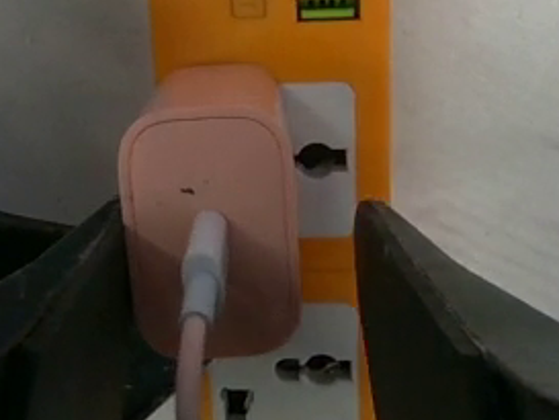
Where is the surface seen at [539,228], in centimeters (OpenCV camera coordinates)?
(6.5, 0.4, 20.6)

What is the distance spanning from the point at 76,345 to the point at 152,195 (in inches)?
1.28

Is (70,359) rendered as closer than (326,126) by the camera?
Yes

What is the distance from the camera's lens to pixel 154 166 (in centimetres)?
12.6

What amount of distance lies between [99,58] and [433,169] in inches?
3.40

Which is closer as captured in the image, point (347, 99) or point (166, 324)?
point (166, 324)

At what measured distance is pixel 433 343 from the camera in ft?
0.296

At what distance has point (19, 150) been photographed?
0.202 metres

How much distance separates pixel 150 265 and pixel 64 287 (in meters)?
0.032

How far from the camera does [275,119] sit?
12.4 centimetres

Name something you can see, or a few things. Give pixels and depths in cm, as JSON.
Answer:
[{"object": "pink plug", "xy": [207, 214], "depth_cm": 12.7}]

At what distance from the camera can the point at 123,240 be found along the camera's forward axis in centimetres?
13.2

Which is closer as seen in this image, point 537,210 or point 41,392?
point 41,392

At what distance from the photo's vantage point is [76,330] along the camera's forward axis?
0.101 metres

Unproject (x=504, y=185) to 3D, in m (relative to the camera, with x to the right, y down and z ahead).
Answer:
(0.056, -0.006, 0.202)

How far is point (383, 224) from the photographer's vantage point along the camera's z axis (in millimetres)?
129

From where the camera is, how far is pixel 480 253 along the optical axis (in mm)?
208

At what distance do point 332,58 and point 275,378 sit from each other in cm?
7.4
